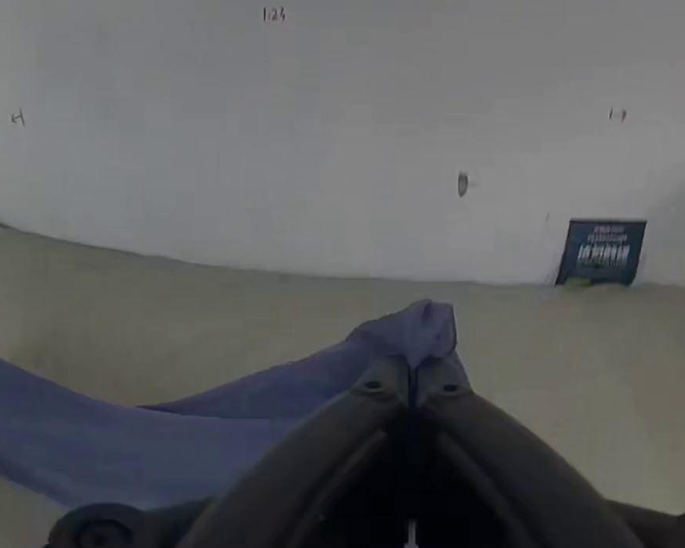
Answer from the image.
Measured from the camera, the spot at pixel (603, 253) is 79.4cm away.
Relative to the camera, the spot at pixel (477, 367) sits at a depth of 63.3cm.
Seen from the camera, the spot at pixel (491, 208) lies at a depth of 77.2cm.
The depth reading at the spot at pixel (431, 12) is 59.6cm.
